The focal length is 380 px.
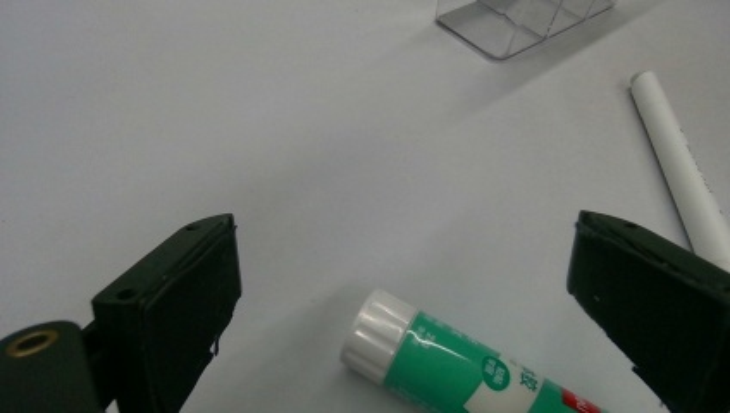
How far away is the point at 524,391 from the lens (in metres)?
0.10

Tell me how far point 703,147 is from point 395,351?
195 millimetres

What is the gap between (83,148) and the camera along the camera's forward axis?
17.7 cm

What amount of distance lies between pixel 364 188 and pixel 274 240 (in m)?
0.04

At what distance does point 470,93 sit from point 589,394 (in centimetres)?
15.1

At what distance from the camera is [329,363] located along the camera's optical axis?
0.410 feet

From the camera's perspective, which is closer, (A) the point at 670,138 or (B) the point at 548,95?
(A) the point at 670,138

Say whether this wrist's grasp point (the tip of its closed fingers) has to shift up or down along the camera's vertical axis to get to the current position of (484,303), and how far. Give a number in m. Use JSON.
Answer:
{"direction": "down", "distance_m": 0.028}

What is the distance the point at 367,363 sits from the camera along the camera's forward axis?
108 mm

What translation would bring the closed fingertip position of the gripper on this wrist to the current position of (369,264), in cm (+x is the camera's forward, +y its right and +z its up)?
(3.3, -0.8, -1.5)

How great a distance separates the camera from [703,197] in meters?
0.15

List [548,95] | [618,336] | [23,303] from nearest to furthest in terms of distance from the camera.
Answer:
[618,336]
[23,303]
[548,95]

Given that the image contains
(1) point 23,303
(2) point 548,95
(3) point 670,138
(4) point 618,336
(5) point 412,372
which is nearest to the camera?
(4) point 618,336

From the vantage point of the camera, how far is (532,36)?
0.23 meters

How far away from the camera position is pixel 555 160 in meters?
0.18

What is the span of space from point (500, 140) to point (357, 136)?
0.07 m

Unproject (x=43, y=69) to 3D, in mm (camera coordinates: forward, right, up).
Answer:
(210, -182, 78)

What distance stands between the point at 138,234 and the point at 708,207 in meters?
0.23

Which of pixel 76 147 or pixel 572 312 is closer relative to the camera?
pixel 572 312

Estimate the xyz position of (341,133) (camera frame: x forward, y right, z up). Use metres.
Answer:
(0.186, -0.012, 0.037)

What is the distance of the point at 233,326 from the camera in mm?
131

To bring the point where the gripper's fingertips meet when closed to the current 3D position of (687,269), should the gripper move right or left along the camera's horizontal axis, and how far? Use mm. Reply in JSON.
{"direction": "right", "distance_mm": 47}

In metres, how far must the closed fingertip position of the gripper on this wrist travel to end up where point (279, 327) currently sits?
0.06

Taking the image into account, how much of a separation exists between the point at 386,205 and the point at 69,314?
0.409 feet

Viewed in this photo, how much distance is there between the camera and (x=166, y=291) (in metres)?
0.06

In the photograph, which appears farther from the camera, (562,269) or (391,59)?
(391,59)

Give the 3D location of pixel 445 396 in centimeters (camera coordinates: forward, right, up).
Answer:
(10.0, 2.1, -5.1)
